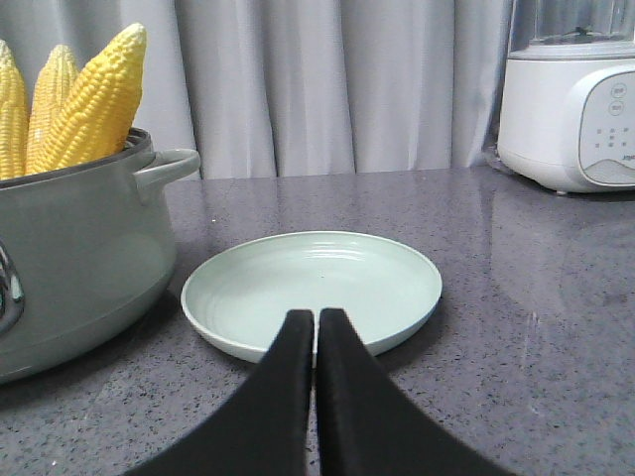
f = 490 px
### Is the point at (304, 130) located more distant from the camera compared to the point at (176, 364)? Return a boolean.
True

### How far away from the viewer does the point at (437, 160) sit? Measure in centimeters. Number only.
80.0

### What depth would a depth sensor at the camera report for the point at (287, 64)? Measure in centimeters. Number only.
75.7

### Which is closer to where the photo was taken from, the point at (264, 321) or the point at (190, 140)?
point at (264, 321)

### Compute the depth of the point at (60, 179) in camera coordinates. Measure in centimeters. Number only.
29.4

